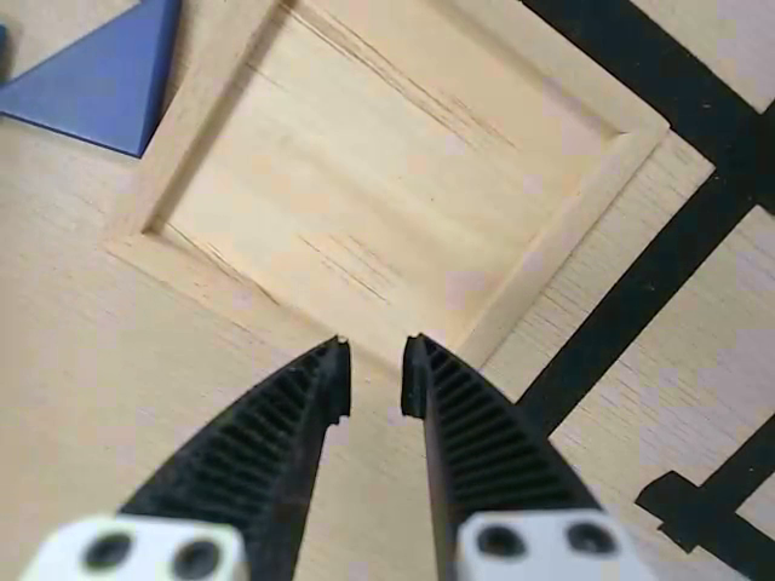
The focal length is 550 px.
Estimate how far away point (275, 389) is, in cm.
10.8
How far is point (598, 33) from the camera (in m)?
0.158
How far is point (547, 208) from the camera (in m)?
0.171
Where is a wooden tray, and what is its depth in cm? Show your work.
Location: (385, 170)
Opposite edges: (195, 66), (564, 260)
Size in the image = sqrt((564 - 195)^2 + (260 - 66)^2) = 417 px
Real size: about 12.4 cm
Depth = focal length * real size / size in the image = 550 * 12.4 / 417 = 16.4 cm
